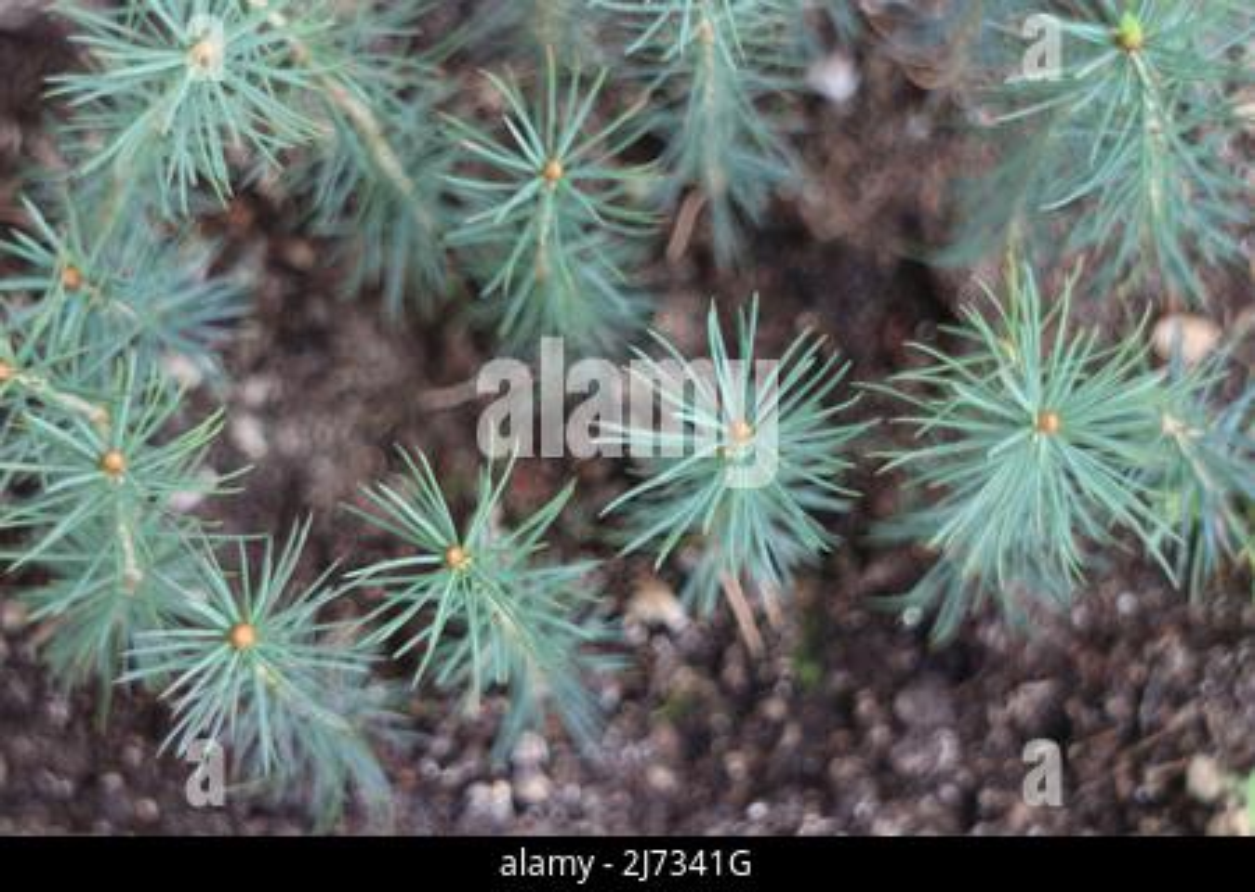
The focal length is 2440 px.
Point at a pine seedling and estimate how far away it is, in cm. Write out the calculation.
Position in the image: (1024, 455)
Endpoints: (952, 634), (1069, 285)
Size in the image = sqrt((1069 - 952)^2 + (634 - 285)^2) = 368 px
Actual size: about 6.0 cm
Distance = focal length * actual size / size in the image = 2440 * 6.0 / 368 = 39.8 cm
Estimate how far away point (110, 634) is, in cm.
42.5
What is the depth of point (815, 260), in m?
0.454
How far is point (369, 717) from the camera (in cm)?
43.5
